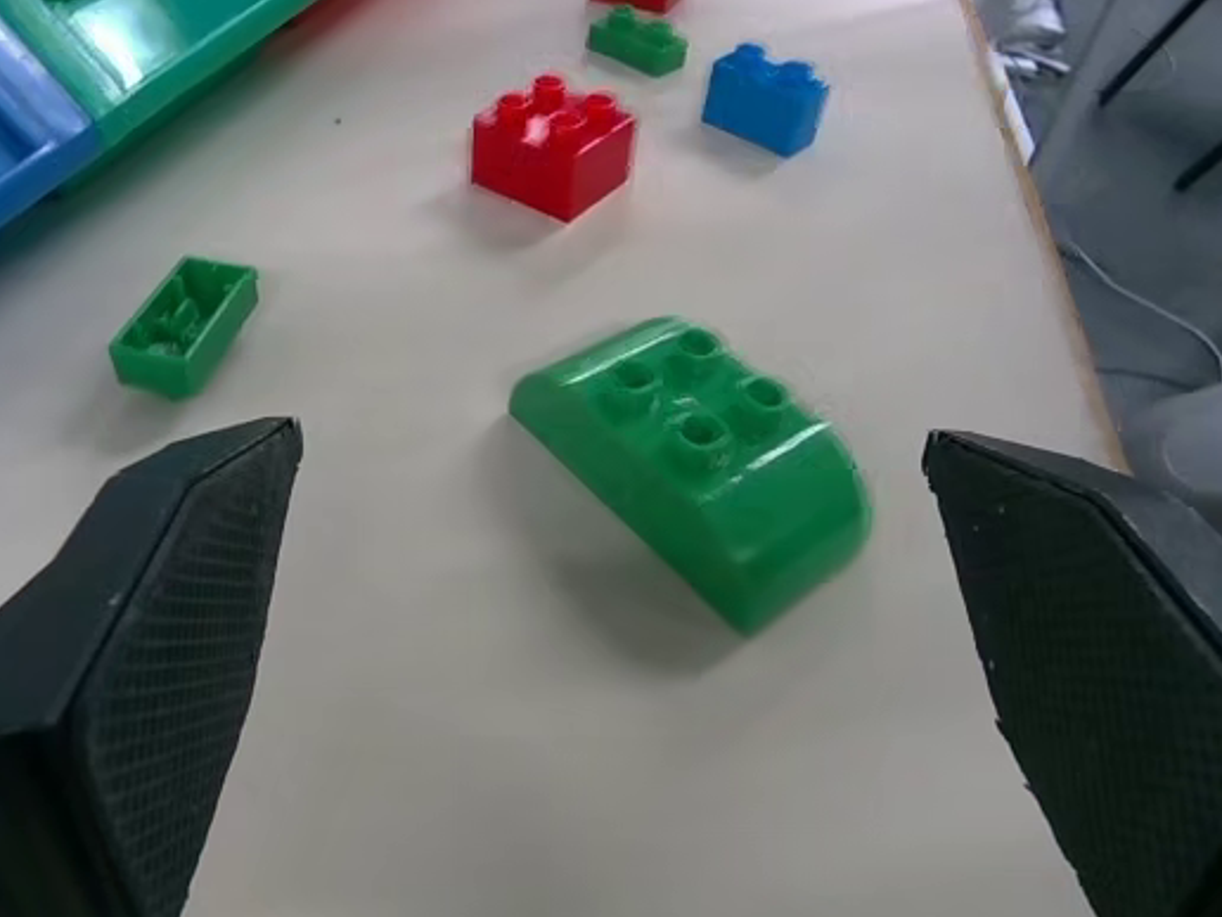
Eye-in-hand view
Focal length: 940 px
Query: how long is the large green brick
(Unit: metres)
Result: 0.058
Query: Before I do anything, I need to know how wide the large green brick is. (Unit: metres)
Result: 0.036
